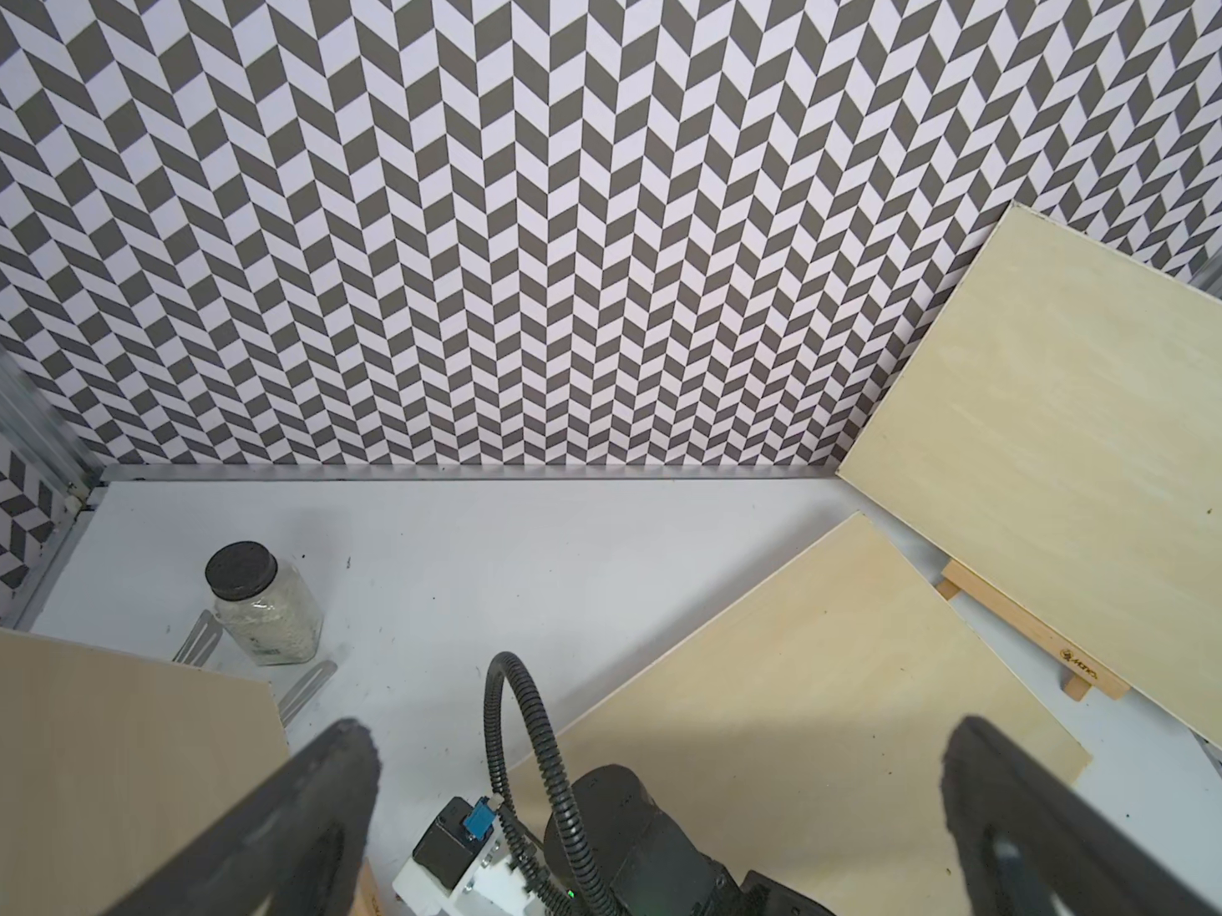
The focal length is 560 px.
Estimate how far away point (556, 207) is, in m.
0.476
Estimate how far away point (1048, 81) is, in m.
0.464
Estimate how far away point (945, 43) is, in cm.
43.4
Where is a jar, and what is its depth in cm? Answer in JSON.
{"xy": [263, 602], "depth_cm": 44.1}
